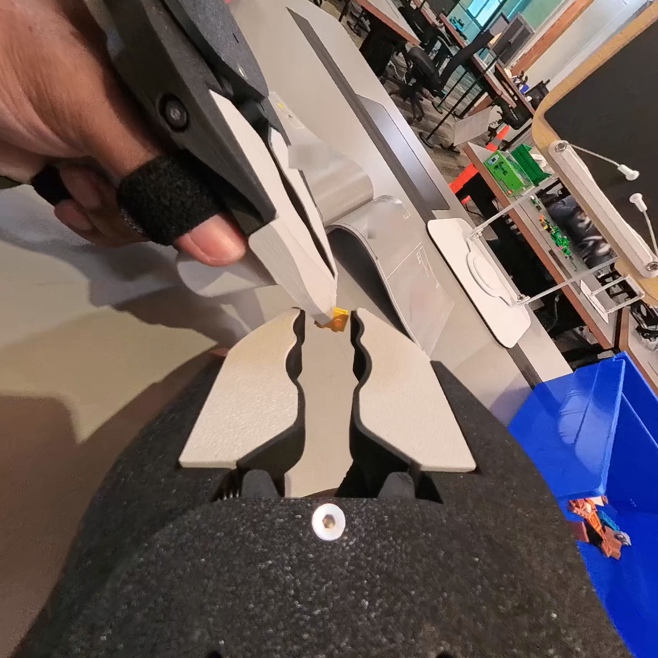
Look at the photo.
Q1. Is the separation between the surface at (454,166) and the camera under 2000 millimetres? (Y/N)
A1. N

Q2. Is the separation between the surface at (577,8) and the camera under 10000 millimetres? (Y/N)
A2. Y

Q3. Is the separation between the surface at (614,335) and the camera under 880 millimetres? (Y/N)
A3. N

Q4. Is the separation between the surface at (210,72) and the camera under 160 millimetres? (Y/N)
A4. Y

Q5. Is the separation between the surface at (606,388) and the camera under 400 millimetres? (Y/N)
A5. Y

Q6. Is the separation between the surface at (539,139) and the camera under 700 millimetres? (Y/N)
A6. Y

